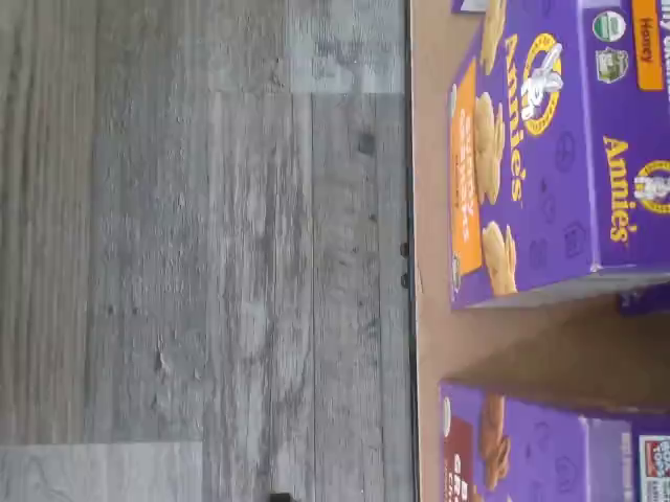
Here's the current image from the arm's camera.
### Please tell me the depth of the surface at (393, 230) as seen from the camera.
452 mm

### I'd like the distance from the camera to the surface at (257, 297).
445 mm

### Estimate the camera's range to the surface at (72, 388).
436 mm

### What's the distance from my viewpoint to the surface at (377, 384)?
440 mm

### distance camera the surface at (162, 40)
465 mm

### How far are the surface at (162, 40) and the surface at (257, 297) from each other?
201 mm

### How far away from the viewer does the surface at (69, 428) sit?
433 mm

